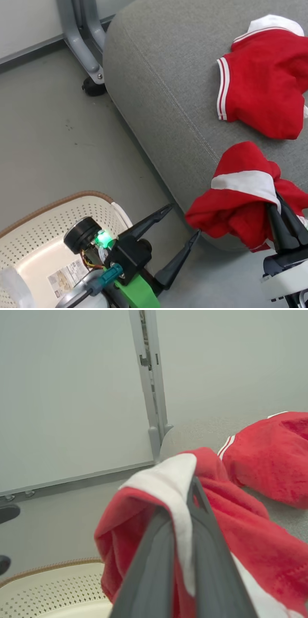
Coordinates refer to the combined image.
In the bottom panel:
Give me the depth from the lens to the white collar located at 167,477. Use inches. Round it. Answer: Close to 3 inches.
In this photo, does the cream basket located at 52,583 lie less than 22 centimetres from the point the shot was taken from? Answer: no
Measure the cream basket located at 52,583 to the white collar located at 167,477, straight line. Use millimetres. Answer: I get 545 millimetres.
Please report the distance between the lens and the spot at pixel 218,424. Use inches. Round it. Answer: Somewhere near 19 inches.
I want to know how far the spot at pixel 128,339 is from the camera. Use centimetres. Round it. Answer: The camera is 70 centimetres from the spot at pixel 128,339.
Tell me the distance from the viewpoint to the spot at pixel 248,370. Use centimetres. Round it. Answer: The spot at pixel 248,370 sits about 79 centimetres away.
